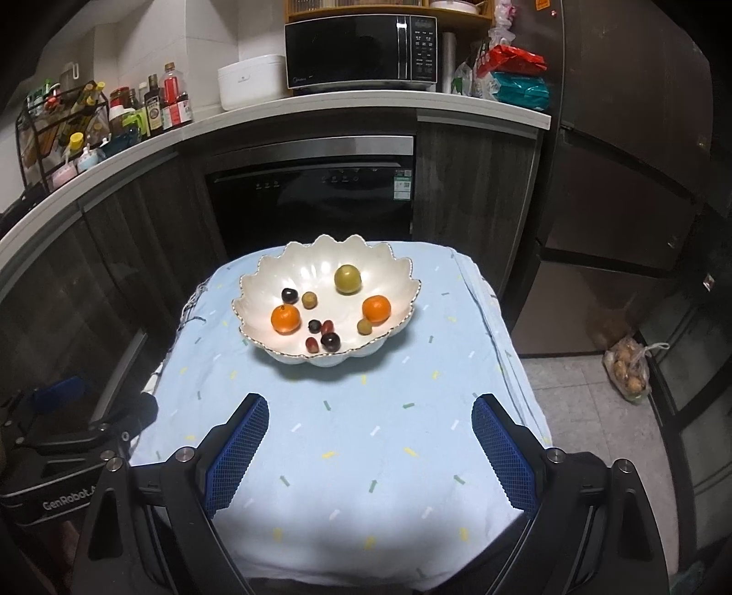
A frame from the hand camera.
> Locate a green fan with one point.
I'd need a view that shows the green fan, and this one doesn't.
> Locate a white scalloped bowl with one point.
(x=320, y=266)
> quick check: the spot at pixel (x=573, y=426) or the spot at pixel (x=447, y=407) closer to cam?
The spot at pixel (x=447, y=407)
> Point to the black built-in oven, then give the depth in centimetres.
(x=316, y=197), 69.3 centimeters
> In terms of depth, which comes first from the camera: the green round fruit at (x=348, y=278) or the spot at pixel (x=331, y=538)?
The spot at pixel (x=331, y=538)
